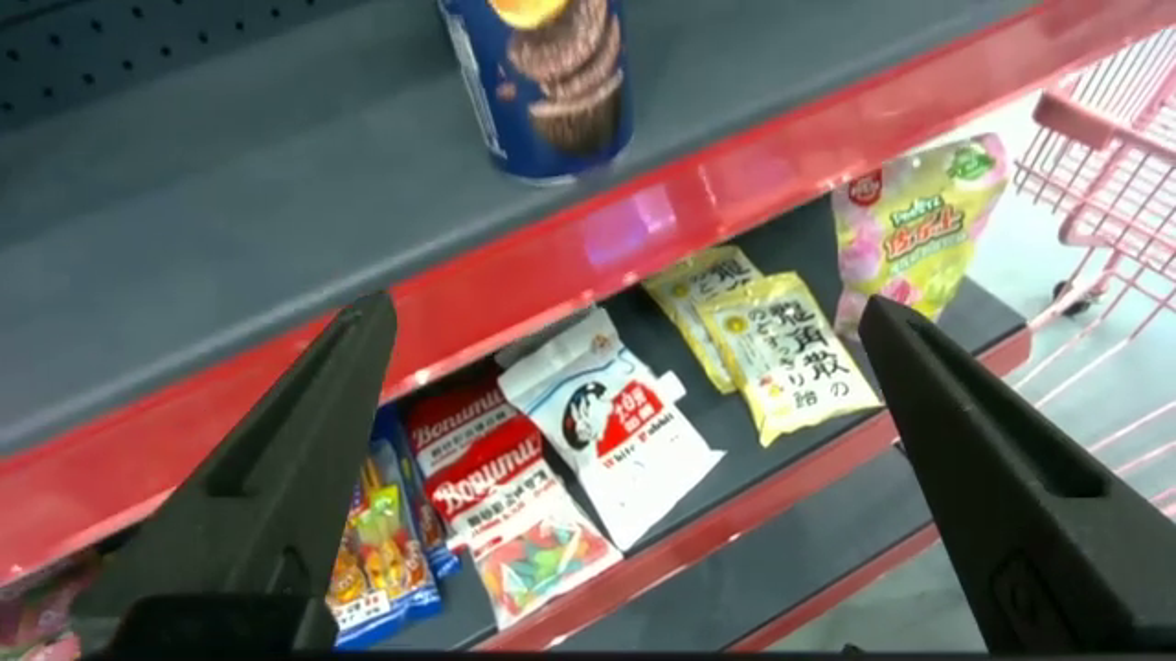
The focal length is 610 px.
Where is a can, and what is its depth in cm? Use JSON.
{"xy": [541, 46], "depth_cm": 20.9}
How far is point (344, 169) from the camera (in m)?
0.292
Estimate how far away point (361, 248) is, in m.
0.250
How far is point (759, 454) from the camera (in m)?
0.609
